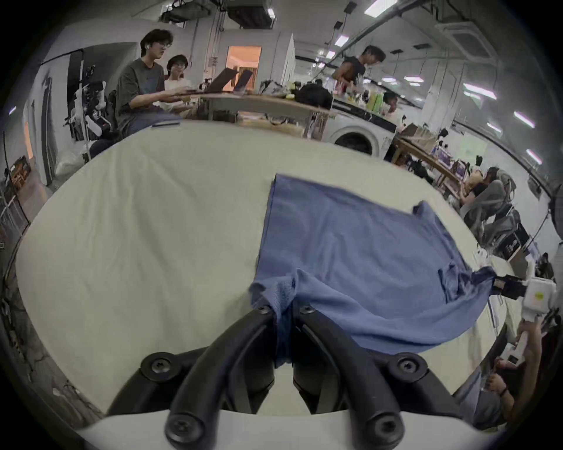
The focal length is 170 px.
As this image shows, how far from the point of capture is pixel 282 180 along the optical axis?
374 mm

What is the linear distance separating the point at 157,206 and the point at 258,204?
0.661 feet

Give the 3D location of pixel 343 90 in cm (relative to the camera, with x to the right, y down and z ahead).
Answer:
(55.8, -121.9, 112.1)

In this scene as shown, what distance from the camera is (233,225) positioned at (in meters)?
0.272

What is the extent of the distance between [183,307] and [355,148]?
1.452m

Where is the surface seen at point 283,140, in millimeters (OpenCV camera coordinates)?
(10, -390, 702)

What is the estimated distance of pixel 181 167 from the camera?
1.205ft

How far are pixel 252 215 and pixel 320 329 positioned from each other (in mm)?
249

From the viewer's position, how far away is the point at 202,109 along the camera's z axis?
102.4 cm

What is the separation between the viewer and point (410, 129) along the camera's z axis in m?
1.159

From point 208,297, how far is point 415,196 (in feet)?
2.751

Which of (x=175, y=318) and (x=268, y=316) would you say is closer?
(x=268, y=316)

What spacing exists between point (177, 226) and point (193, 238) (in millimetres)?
42

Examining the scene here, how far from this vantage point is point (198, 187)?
0.323 m

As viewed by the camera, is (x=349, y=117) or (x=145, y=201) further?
(x=349, y=117)

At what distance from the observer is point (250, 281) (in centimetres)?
21.0

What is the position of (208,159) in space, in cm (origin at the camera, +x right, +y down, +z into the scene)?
(-21.0, -19.0, 42.4)

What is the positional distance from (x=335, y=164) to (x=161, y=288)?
2.089ft

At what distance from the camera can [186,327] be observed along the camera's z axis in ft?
0.488

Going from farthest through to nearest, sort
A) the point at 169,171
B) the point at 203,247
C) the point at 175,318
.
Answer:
the point at 169,171
the point at 203,247
the point at 175,318

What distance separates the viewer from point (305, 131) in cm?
116.2

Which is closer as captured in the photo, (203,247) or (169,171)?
(203,247)

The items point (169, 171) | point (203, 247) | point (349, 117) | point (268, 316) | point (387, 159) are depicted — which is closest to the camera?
point (268, 316)
